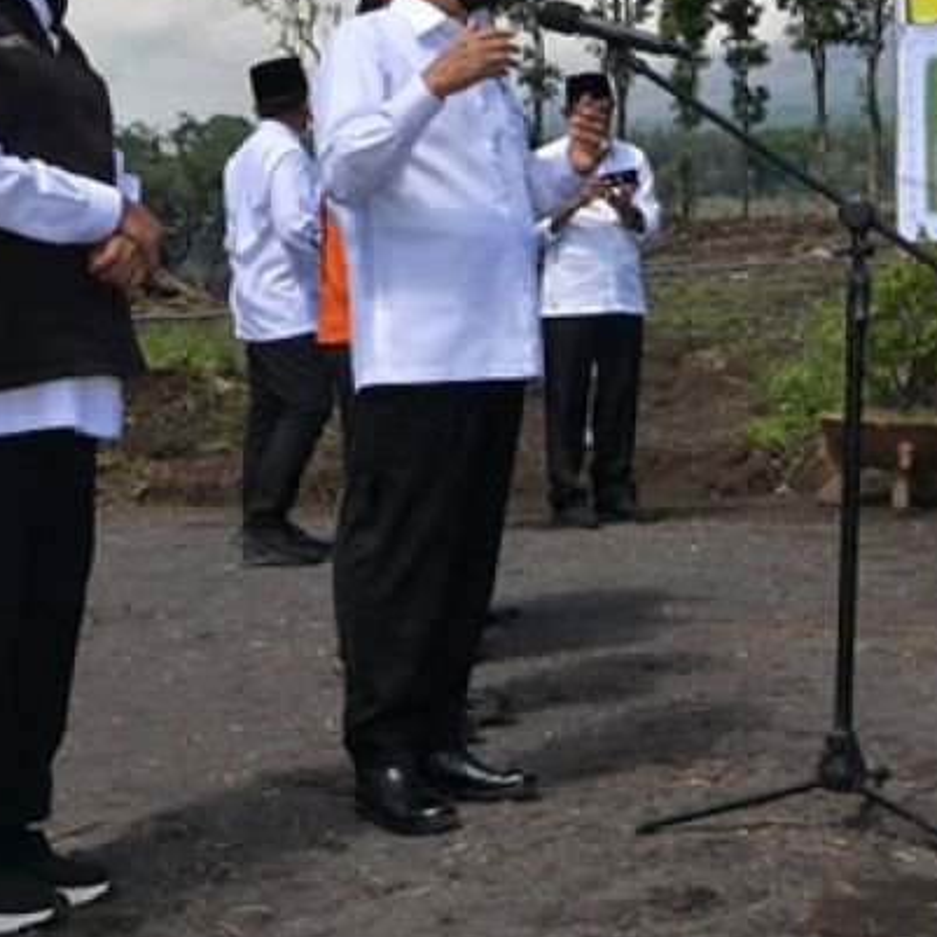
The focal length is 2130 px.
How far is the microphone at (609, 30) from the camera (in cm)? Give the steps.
Edge pixels: (533, 12), (693, 52)
Real size across the view ≈ 31.7 cm
Size in the image = sqrt((693 - 533)^2 + (52 - 12)^2) = 165 px
Distance = focal length * real size / size in the image = 2130 * 31.7 / 165 = 409.2 cm
